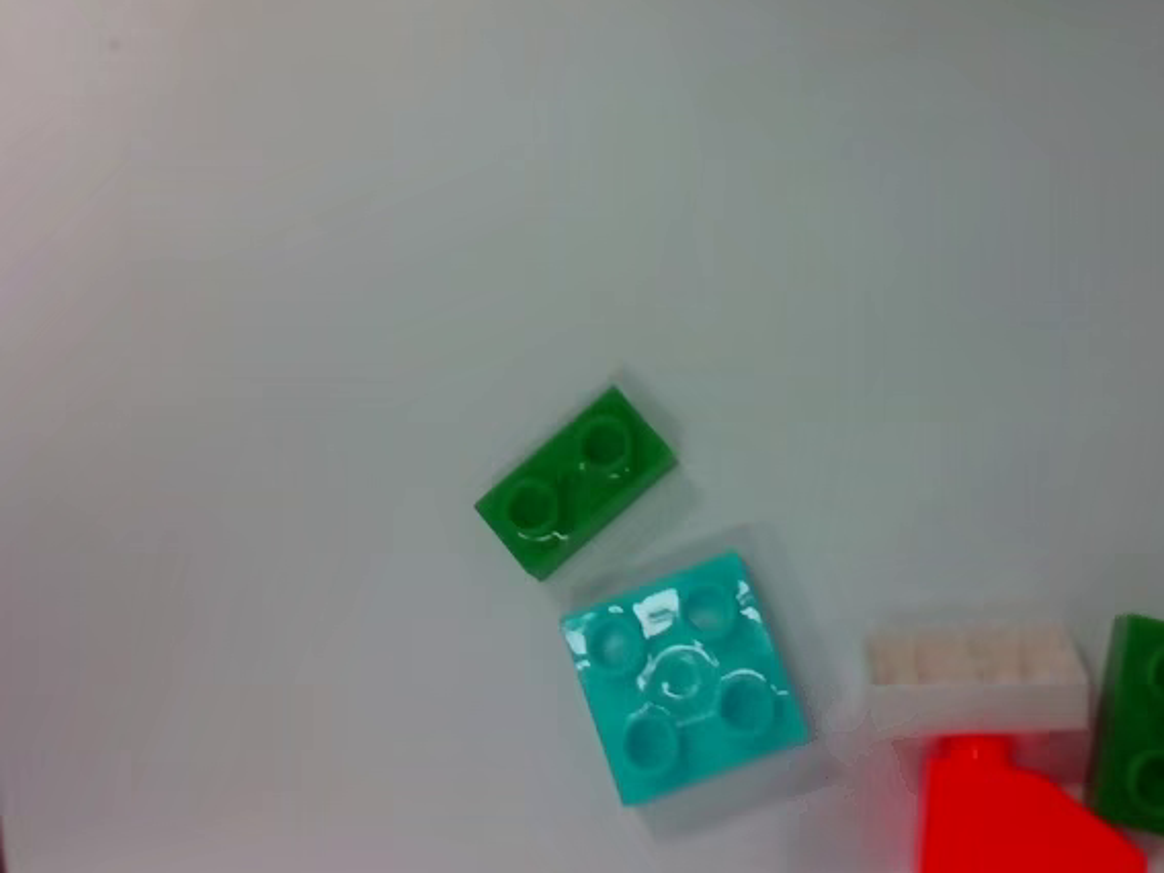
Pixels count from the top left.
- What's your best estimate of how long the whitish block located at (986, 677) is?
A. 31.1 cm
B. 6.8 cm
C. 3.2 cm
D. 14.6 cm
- C
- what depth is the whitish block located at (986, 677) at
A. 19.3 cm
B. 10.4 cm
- A
